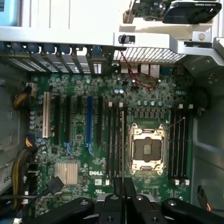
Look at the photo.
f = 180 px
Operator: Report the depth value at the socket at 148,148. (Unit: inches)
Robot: Approximately 14.5 inches
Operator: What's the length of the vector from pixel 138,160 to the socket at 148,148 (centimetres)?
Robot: Approximately 3.1 centimetres
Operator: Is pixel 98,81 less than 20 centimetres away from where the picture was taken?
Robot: No
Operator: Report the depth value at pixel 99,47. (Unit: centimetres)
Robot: Approximately 23.8 centimetres
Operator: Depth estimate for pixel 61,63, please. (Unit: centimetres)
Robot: Approximately 28.4 centimetres
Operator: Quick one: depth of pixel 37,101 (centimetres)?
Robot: Approximately 35.4 centimetres
